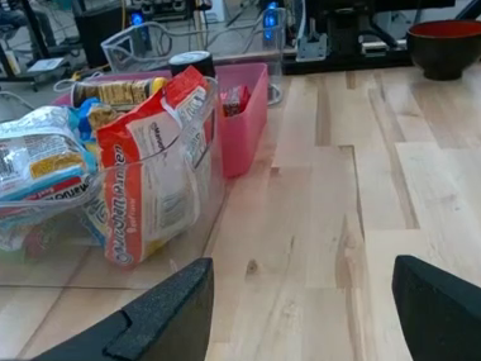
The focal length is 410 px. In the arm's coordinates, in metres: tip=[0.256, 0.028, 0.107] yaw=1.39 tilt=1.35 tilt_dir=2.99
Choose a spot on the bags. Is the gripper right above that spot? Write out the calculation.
Bags: pixel (156, 160)
Going straight down, the gripper lands: below the picture
Offset right in the picture ≈ -0.086 m
Offset up in the picture ≈ 0.151 m
Picture right, in the arm's axes = (cos(yaw), sin(yaw)) = (cos(1.39), sin(1.39)) = (0.180, 0.984)
Picture up, in the arm's axes = (-sin(yaw), cos(yaw)) = (-0.984, 0.180)
Move = offset right × picture right + offset up × picture up = -0.086 × (0.180, 0.984) + 0.151 × (-0.984, 0.180) = (-0.164, -0.057) m
Goal = tip + move = (0.256, 0.028) + (-0.164, -0.057) = (0.092, -0.029) m
Length of the move = √((-0.164)² + (-0.057)²) = 0.174 m
Lined up (within 0.02 m)? 0.174 ≥ 0.02, so no
